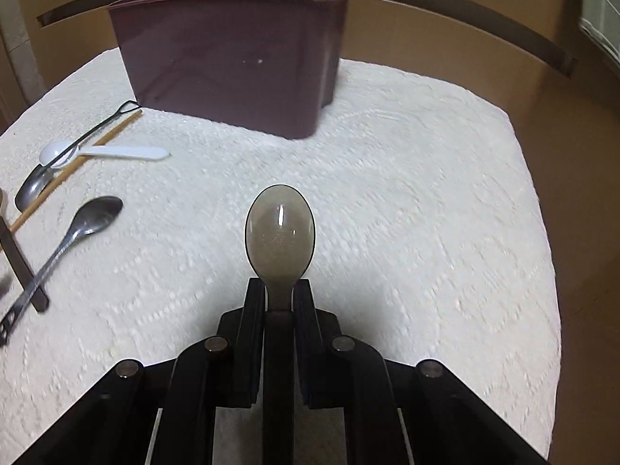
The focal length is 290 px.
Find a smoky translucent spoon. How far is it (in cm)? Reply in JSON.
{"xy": [279, 239], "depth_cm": 12.7}
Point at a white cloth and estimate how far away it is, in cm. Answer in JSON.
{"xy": [431, 260], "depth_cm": 14.3}
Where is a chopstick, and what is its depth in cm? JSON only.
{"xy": [121, 126], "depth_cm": 21.7}
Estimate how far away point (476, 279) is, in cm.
13.3
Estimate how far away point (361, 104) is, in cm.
23.4
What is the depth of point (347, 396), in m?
0.06
